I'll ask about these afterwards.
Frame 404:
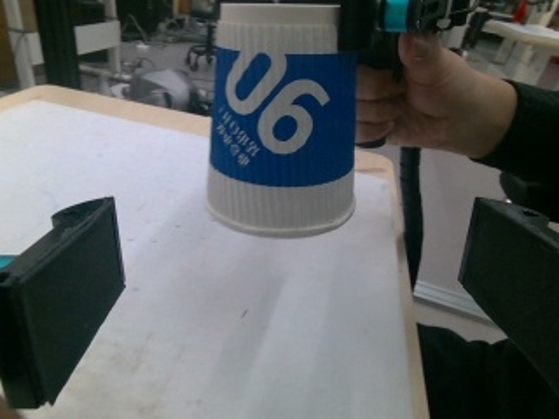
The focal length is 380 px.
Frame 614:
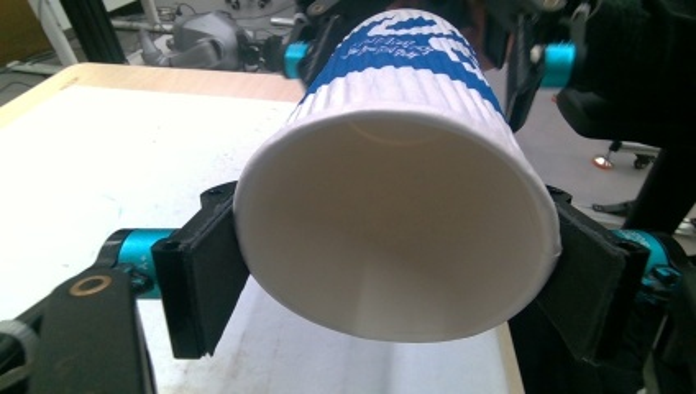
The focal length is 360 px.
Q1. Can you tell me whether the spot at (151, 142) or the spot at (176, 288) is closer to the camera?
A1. Looks like the spot at (176, 288).

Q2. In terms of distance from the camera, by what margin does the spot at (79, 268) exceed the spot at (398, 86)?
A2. Depth difference is 19.6 centimetres.

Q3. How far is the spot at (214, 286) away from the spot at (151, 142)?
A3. roughly 37.0 centimetres

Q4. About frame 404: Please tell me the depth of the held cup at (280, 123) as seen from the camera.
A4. I'd say 15.0 centimetres.

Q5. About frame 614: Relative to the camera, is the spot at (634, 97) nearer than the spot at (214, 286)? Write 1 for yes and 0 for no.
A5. 0

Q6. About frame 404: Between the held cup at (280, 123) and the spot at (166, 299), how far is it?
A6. roughly 17.0 centimetres

